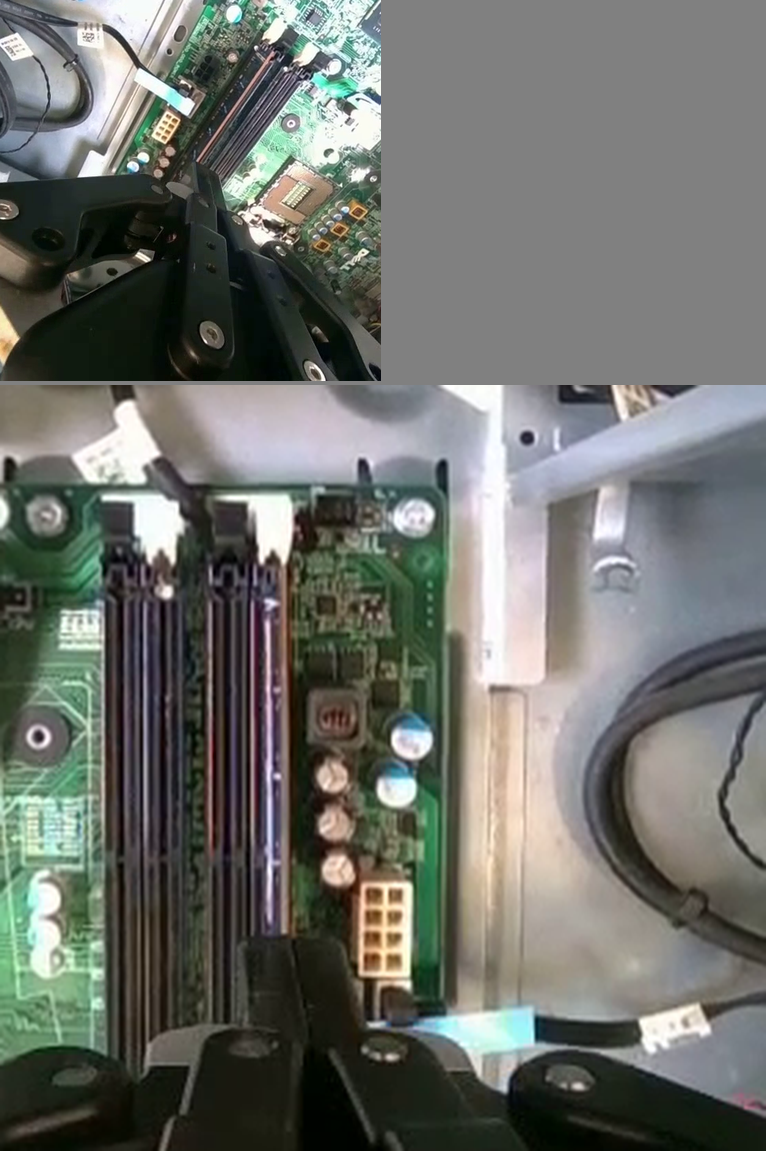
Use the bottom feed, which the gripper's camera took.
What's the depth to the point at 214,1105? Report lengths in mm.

~105 millimeters

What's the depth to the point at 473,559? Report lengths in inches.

~8.9 inches

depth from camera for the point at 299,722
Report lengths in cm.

~20.9 centimeters

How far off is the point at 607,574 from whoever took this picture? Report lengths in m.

~0.194 meters

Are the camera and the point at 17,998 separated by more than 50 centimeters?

no

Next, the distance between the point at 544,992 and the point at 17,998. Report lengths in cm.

~11.2 centimeters

